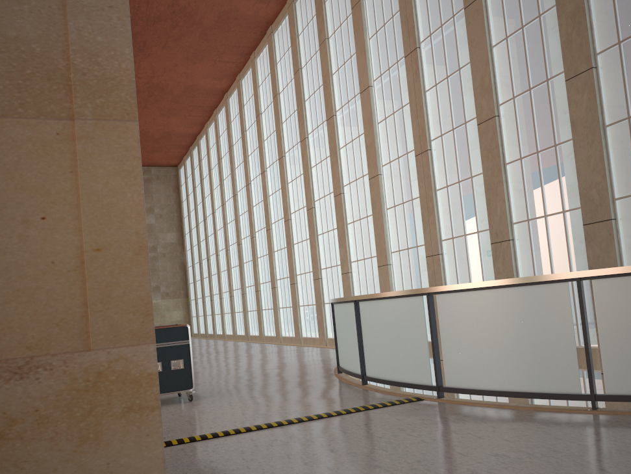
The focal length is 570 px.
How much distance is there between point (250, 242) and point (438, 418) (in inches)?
1249

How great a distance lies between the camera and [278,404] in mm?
9869

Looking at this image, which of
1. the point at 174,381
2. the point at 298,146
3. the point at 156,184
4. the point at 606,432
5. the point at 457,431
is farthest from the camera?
the point at 156,184

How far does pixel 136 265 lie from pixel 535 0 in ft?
45.2

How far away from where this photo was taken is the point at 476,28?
16947 millimetres

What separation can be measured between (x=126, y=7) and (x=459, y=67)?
14120mm

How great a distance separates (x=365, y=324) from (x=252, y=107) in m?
28.1

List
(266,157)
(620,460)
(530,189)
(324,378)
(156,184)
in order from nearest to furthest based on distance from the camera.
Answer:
1. (620,460)
2. (324,378)
3. (530,189)
4. (266,157)
5. (156,184)

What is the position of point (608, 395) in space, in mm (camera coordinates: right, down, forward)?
(3626, 1958, 6993)

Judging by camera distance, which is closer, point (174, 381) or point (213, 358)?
point (174, 381)

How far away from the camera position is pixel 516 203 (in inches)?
624

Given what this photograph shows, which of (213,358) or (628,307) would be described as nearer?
(628,307)

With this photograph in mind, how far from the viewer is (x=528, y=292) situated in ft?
25.4

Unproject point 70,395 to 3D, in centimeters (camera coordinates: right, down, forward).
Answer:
(-210, 135, 486)

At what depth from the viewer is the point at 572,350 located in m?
7.31

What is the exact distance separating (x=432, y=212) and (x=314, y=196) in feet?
33.2

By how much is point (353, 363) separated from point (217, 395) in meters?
2.89

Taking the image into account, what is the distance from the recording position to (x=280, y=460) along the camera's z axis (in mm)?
6209

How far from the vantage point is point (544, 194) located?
14.9 metres

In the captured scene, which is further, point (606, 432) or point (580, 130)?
point (580, 130)

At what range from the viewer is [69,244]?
5.08 meters

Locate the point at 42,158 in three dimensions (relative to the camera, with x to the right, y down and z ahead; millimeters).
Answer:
(-2396, -687, 5099)

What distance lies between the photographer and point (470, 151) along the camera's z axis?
57.6 feet
